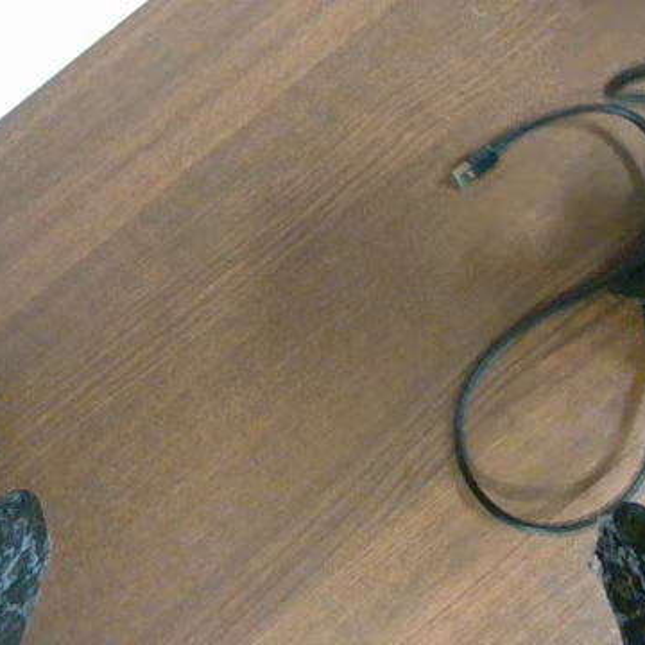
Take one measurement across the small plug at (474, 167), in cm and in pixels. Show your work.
Physical span ≈ 3.4 cm
Opposite edges: (456, 182), (495, 151)
Span in pixels = sqrt((495 - 456)^2 + (182 - 151)^2) = 50 px
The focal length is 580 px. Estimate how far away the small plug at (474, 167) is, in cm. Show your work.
Distance = focal length * physical span / span in pixels = 580 * 3.4 / 50 = 39.4 cm
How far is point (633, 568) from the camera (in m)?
0.089
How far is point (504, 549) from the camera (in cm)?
34.4
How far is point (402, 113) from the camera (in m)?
0.415
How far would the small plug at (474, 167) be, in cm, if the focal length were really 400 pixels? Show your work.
Distance = focal length * physical span / span in pixels = 400 * 3.4 / 50 = 27.2 cm
